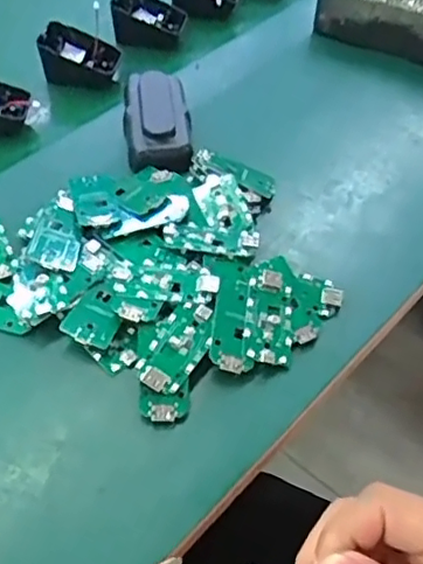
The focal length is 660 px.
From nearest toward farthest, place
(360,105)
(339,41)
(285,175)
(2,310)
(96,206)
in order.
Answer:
(2,310), (96,206), (285,175), (360,105), (339,41)

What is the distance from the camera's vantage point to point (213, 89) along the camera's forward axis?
0.587 metres

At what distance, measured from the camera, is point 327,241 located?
488 millimetres

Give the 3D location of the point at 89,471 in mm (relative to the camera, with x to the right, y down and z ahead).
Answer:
(-69, 106, 364)

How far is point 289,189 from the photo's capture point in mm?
517

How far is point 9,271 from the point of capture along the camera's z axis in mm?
442

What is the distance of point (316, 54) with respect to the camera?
66.1 cm

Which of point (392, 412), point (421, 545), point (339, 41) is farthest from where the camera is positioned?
point (392, 412)

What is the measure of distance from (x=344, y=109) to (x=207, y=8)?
205 millimetres

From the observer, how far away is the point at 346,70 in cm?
64.3

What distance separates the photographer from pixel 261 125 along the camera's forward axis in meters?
0.555

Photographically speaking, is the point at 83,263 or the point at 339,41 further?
the point at 339,41

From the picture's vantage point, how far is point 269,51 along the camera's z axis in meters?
0.656

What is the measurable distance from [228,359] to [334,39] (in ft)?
1.324

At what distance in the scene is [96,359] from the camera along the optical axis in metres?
0.410

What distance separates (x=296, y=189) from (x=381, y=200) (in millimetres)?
70

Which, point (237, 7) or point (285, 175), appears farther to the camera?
point (237, 7)

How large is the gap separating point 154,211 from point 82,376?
131 mm

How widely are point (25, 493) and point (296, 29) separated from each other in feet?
1.761

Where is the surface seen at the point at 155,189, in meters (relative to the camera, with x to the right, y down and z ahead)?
(-0.040, -0.067, 0.484)

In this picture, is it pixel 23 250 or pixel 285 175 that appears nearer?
pixel 23 250

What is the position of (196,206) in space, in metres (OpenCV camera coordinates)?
(-0.011, -0.055, 0.483)
